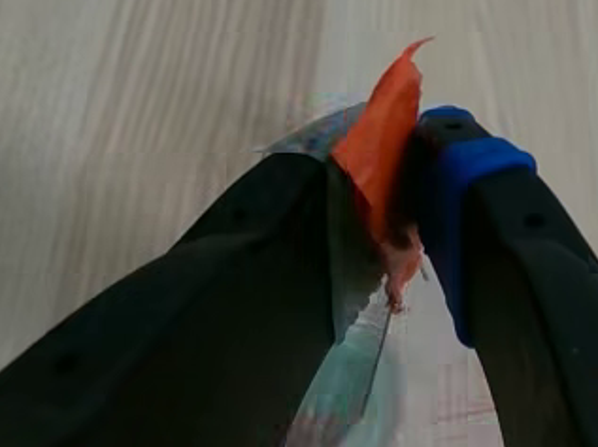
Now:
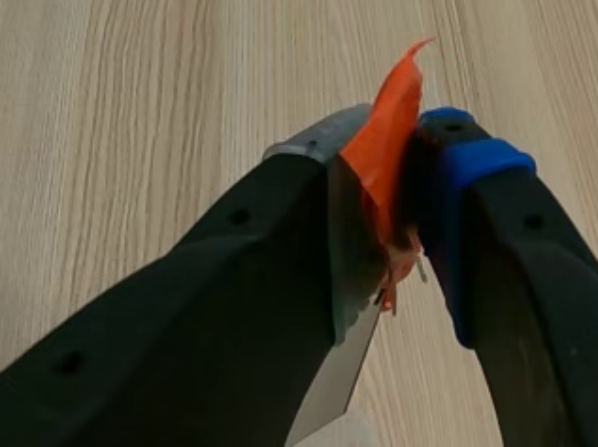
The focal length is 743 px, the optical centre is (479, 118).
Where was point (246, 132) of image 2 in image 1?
out of view
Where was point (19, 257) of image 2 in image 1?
[60, 8]
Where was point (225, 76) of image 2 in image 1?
out of view
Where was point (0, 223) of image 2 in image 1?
out of view
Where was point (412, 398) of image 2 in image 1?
hidden
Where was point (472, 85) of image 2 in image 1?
out of view
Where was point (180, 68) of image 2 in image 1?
out of view
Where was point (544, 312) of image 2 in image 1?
on the gripper
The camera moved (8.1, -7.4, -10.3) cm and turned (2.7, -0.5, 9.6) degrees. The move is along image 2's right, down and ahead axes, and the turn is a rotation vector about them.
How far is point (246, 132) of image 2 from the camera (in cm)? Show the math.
In image 1: out of view, so can't triangulate
Estimated depth ≈ 46.9 cm
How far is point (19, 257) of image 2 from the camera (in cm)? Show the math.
In image 1: (60, 8)
Lens distortion: too large to triangulate
Estimated depth ≈ 37.8 cm
